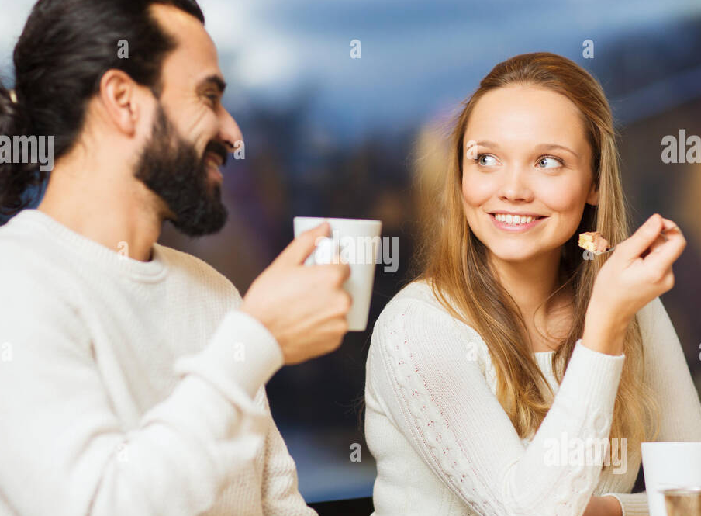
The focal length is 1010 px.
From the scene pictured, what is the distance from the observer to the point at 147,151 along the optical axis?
1351 millimetres

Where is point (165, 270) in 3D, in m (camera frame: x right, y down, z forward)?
(-0.26, 0.02, 1.43)

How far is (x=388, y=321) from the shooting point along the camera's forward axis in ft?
5.74

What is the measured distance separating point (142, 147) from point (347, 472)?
362 centimetres

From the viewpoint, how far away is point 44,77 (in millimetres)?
1405

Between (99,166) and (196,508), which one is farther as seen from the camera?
(99,166)

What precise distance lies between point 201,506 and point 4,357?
26 cm

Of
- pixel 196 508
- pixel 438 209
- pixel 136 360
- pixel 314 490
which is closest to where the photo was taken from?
pixel 196 508

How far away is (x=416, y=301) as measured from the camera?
1.77m

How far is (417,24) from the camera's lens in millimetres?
4814

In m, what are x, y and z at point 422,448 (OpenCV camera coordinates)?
(0.12, 0.31, 1.65)

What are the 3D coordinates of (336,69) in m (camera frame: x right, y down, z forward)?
(-0.06, -0.90, 4.87)

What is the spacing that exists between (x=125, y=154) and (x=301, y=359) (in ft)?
1.28

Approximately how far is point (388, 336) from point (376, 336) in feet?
0.17

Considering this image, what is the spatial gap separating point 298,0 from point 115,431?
3978 mm

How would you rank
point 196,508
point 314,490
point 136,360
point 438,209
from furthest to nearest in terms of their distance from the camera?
point 314,490 → point 438,209 → point 136,360 → point 196,508

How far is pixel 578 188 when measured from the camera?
1.84 m

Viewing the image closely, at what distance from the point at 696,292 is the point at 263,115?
7.38ft

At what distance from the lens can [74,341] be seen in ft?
3.86

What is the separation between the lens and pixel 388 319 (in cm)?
176

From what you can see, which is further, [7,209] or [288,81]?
[288,81]

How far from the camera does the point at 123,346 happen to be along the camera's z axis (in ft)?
4.20

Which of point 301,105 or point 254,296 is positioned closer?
point 254,296
